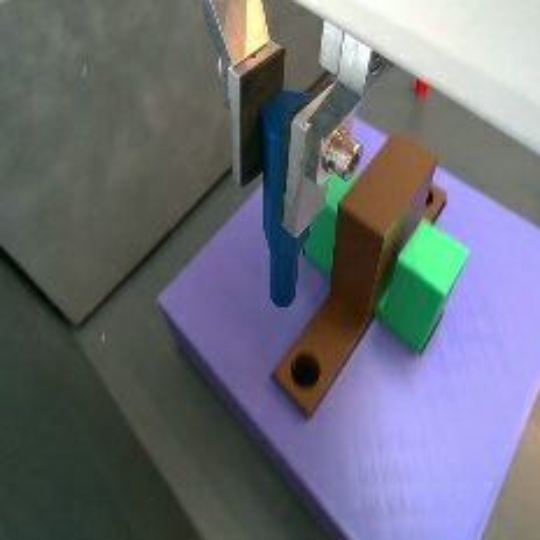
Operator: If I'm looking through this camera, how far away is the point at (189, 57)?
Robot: Looks like 0.382 m.
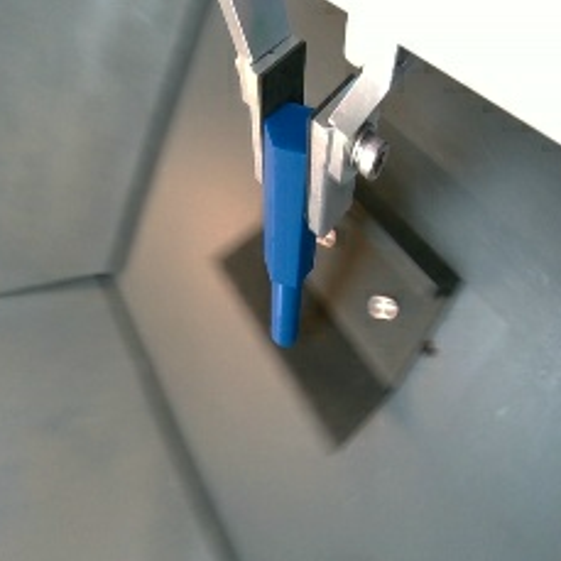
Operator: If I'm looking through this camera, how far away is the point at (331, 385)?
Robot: Looks like 0.211 m.
